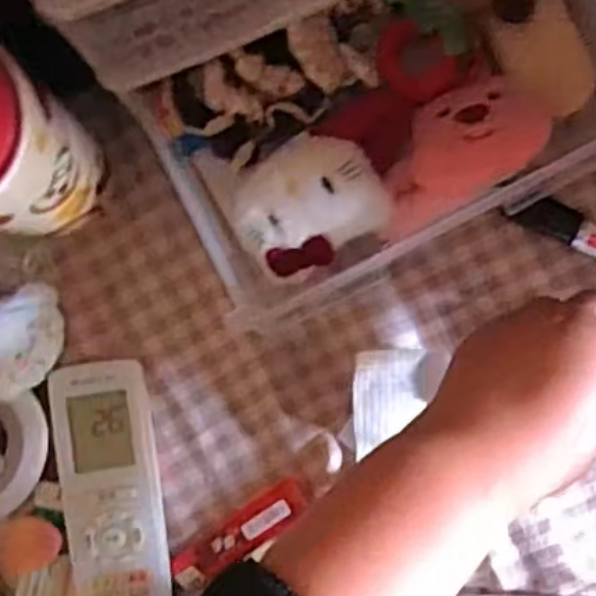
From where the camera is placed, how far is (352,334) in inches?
17.84

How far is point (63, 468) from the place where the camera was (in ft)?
1.507

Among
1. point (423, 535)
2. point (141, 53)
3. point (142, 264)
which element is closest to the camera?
point (423, 535)

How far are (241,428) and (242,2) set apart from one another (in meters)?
0.220

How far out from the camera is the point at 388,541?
0.277 metres

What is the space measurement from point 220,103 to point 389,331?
0.483ft

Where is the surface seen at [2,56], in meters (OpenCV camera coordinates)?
(-0.116, -0.094, 0.361)

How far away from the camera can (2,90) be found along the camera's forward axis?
352 millimetres

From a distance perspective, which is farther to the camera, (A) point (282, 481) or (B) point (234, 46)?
(A) point (282, 481)

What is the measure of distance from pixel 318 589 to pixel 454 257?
9.56 inches

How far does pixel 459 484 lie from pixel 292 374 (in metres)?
0.187

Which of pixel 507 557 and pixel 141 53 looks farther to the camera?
pixel 507 557

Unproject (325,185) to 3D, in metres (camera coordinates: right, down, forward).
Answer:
(0.015, -0.053, 0.405)

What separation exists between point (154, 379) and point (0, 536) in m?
0.124

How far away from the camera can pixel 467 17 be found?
1.393 feet

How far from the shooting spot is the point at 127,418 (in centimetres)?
46.4

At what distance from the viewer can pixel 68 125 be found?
1.333ft

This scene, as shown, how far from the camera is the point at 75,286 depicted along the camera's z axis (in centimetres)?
48.9

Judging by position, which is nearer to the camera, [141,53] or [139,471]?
[141,53]

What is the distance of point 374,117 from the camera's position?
43.5 cm

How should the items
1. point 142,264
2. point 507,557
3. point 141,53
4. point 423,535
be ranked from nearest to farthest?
point 423,535, point 141,53, point 507,557, point 142,264

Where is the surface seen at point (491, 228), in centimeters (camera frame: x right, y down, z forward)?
(10.9, -3.8, 45.3)

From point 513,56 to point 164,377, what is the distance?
0.839 ft
